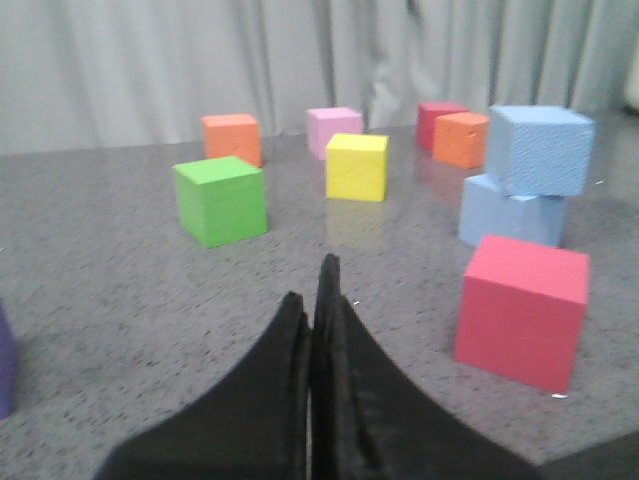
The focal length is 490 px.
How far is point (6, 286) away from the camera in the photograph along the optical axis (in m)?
0.368

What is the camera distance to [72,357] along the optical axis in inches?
11.61

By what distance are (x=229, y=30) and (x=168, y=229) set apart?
1.260ft

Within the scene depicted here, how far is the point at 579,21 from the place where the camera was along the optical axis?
36.45 inches

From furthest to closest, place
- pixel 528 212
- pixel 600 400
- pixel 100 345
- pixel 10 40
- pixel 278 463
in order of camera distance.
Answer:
pixel 10 40, pixel 528 212, pixel 100 345, pixel 600 400, pixel 278 463

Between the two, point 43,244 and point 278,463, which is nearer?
point 278,463

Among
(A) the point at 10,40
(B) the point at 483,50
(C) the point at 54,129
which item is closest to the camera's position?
(A) the point at 10,40

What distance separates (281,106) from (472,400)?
59.9cm

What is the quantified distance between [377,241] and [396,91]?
18.55 inches

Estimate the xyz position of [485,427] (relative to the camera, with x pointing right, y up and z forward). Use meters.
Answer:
(0.083, -0.105, 0.249)

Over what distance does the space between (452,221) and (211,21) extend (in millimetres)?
461

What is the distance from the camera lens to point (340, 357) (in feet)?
0.289

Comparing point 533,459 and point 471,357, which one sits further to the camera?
point 471,357

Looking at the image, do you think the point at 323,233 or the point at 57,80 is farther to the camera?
the point at 57,80

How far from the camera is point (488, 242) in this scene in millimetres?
312

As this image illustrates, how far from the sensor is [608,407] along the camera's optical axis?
262mm

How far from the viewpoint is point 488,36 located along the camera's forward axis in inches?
34.55

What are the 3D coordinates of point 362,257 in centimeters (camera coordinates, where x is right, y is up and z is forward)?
(3.6, -3.4, 41.5)

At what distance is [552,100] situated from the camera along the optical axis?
38.38 inches

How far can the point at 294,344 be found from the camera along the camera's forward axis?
0.313ft

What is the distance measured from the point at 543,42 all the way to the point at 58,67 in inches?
32.25

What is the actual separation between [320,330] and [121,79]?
2.251 feet

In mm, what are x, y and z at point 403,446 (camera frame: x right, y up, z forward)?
(10, -28, 61)
